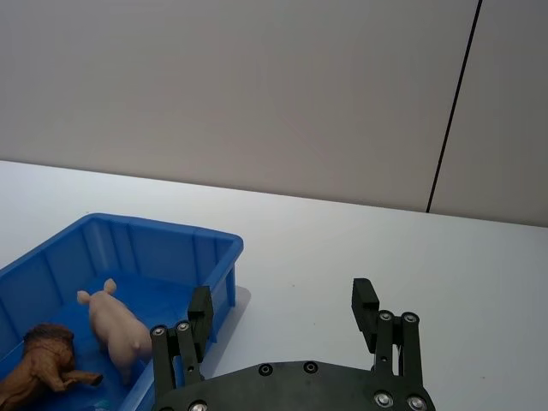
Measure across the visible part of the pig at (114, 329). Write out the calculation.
Actual size ≈ 3.3 cm
Edges: (98, 340), (135, 317)
Size in the image = sqrt((135 - 98)^2 + (340 - 317)^2) = 44 px
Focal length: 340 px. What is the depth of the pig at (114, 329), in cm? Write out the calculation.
Distance = focal length * actual size / size in the image = 340 * 3.3 / 44 = 25.5 cm
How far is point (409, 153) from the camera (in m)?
0.48
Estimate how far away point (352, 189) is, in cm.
53.4
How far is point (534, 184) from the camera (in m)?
0.46
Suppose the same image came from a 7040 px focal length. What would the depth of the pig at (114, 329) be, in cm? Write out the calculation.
Distance = focal length * actual size / size in the image = 7040 * 3.3 / 44 = 528.0 cm
